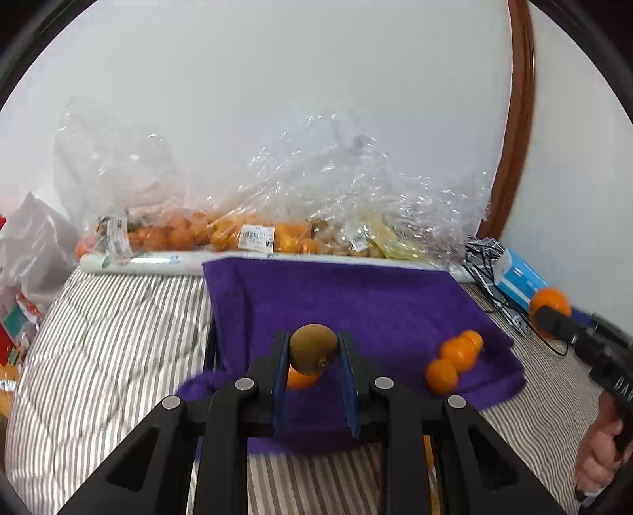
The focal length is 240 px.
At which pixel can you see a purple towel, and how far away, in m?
(355, 300), 0.305 m

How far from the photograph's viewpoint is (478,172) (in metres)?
0.50

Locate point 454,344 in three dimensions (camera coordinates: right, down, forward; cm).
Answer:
(14.9, 7.4, 21.7)

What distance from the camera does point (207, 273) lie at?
0.24 m

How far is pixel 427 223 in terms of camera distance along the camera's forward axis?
378 mm

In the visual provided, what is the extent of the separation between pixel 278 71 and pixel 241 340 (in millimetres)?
404

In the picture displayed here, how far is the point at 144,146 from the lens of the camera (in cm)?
19.1

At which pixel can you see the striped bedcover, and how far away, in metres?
[110,336], 0.191 metres

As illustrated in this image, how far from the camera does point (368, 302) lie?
307mm

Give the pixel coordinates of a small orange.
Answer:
(300, 378)

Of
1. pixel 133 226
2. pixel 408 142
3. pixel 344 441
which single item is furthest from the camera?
pixel 408 142

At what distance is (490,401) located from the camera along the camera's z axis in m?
0.18

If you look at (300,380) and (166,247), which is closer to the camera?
(300,380)

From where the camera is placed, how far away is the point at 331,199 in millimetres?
386

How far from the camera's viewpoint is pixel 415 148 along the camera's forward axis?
42.7 cm

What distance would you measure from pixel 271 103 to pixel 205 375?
39.7 centimetres

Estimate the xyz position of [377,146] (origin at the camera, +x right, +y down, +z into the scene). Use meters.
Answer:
(0.124, -0.245, 0.406)

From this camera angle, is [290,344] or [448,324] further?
[448,324]

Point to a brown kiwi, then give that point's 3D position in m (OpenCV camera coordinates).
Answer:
[314, 348], at (0.001, 0.035, 0.111)

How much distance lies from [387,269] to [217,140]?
341mm

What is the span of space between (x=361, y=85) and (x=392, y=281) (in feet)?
1.15
